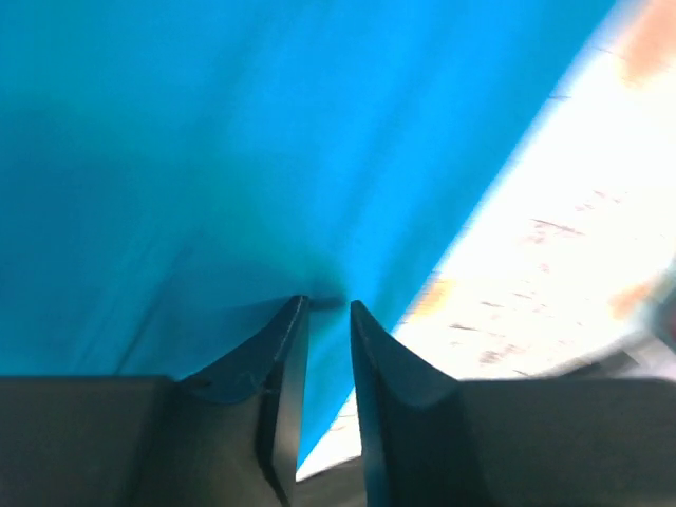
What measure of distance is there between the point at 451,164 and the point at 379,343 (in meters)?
0.083

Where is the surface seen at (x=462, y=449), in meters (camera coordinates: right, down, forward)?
(0.011, 0.015, 0.033)

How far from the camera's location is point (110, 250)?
4.30 inches

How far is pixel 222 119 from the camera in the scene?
0.341 ft

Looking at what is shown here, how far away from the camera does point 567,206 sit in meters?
0.205

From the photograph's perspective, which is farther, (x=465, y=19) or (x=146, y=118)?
(x=465, y=19)

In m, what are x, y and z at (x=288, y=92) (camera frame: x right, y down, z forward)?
(-0.011, -0.043, 0.108)

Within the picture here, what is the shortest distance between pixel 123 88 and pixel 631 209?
0.267 meters

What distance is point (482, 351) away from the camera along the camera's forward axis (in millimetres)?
249

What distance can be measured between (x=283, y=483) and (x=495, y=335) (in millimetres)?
195

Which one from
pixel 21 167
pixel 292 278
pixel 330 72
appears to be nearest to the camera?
pixel 21 167

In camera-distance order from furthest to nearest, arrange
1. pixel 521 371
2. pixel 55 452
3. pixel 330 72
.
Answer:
pixel 521 371
pixel 330 72
pixel 55 452

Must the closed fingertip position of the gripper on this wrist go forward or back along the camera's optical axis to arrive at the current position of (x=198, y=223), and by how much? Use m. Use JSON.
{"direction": "back", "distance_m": 0.033}

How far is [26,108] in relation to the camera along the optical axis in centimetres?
8.5

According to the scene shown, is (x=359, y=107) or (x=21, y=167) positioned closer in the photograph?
(x=21, y=167)

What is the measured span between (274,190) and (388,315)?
0.083 meters

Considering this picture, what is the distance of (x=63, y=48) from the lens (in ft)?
0.272

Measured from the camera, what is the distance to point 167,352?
5.49 inches

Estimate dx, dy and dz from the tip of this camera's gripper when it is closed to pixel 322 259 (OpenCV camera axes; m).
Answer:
(-0.001, -0.017, -0.003)

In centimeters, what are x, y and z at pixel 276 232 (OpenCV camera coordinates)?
(-1.7, -0.8, 13.2)

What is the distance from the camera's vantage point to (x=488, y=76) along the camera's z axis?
0.443 feet

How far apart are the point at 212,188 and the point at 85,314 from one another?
51 mm

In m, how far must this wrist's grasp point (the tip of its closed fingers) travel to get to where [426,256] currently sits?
0.051

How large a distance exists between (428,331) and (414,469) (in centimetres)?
16.3

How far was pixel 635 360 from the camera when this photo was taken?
0.420 m

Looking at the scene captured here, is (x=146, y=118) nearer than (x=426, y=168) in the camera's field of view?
Yes

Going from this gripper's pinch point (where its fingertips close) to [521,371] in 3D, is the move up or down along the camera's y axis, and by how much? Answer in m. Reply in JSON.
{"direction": "down", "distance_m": 0.064}
